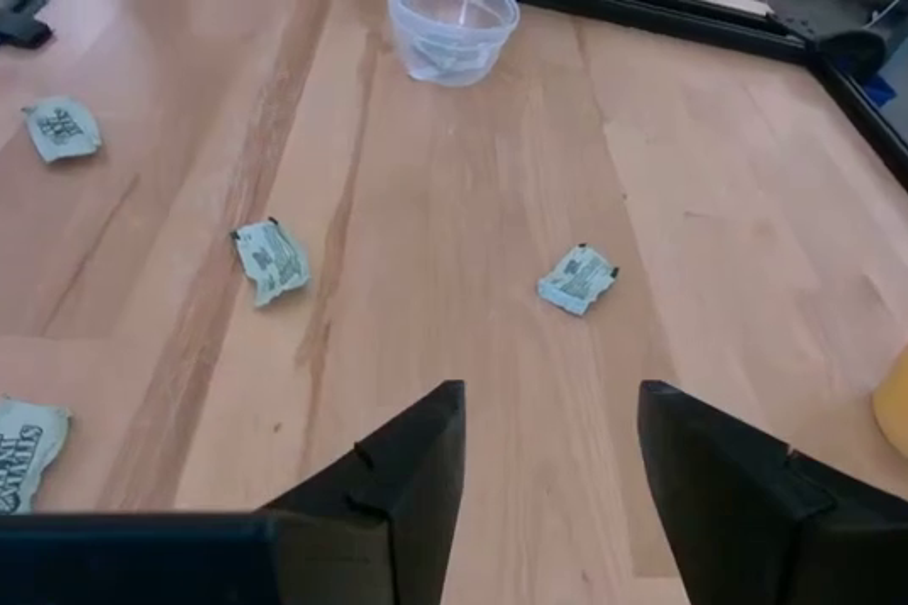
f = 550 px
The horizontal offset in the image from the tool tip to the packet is 0.04 m to the right.
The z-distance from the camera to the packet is 0.32 m.
